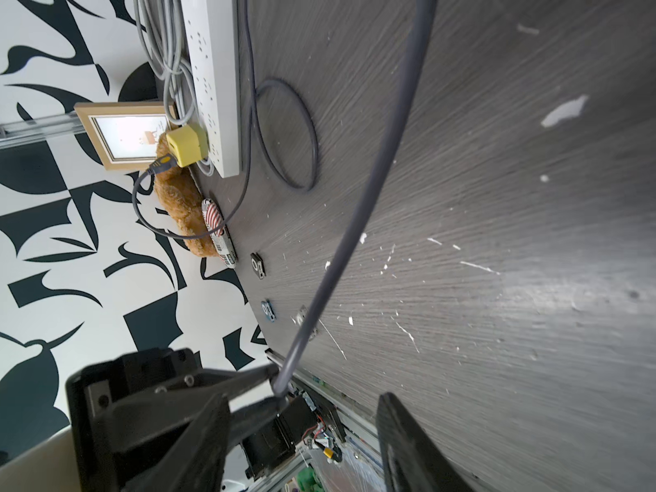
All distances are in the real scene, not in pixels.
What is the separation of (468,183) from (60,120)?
922mm

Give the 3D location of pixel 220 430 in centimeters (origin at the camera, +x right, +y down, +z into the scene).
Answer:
(-3.0, 4.8, 7.4)

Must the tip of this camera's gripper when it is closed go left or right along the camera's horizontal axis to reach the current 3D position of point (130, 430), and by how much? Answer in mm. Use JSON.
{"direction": "left", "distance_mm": 90}

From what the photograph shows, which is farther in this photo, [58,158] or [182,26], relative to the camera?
[58,158]

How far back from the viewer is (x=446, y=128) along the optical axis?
5.43 inches

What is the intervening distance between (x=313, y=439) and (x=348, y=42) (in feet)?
1.884

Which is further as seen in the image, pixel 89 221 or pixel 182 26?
pixel 89 221

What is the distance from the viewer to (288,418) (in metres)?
0.482

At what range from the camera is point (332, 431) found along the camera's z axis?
48.6 cm

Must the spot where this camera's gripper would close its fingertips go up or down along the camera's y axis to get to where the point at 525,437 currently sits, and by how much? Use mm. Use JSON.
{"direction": "down", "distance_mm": 53}

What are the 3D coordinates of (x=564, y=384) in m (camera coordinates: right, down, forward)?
(0.111, 0.061, 0.139)

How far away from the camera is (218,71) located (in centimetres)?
27.5

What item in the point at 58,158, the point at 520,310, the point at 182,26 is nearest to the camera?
the point at 520,310

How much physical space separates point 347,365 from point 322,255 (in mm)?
143

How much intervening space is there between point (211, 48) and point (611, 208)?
1.004 ft

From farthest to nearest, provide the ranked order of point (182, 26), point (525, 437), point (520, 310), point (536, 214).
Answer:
point (182, 26) → point (525, 437) → point (520, 310) → point (536, 214)

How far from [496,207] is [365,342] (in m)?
0.190

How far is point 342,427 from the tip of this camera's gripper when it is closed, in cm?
42.6

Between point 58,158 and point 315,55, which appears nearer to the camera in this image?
point 315,55

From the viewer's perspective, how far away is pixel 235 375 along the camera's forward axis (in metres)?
0.167

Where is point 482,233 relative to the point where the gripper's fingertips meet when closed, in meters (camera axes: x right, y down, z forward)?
(0.083, -0.057, 0.049)

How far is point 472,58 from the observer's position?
0.391 feet

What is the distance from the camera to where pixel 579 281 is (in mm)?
118

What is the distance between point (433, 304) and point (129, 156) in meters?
0.732

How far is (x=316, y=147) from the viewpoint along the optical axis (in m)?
0.227

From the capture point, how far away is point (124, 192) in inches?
27.46

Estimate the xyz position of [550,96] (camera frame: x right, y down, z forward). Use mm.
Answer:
(79, -49, 105)
